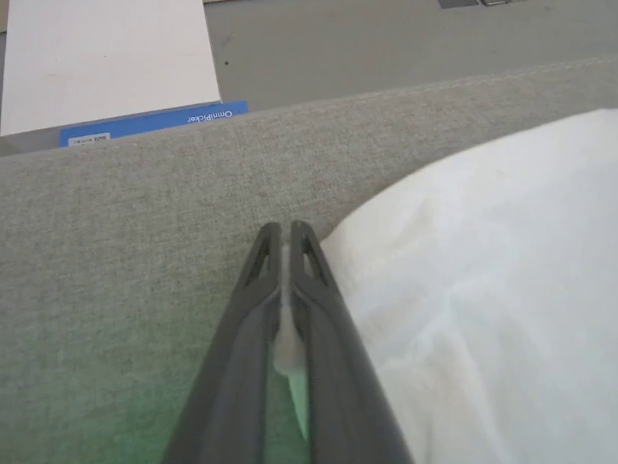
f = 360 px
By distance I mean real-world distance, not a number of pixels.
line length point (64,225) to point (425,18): 678 millimeters
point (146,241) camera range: 113 millimeters
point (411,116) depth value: 158 millimeters
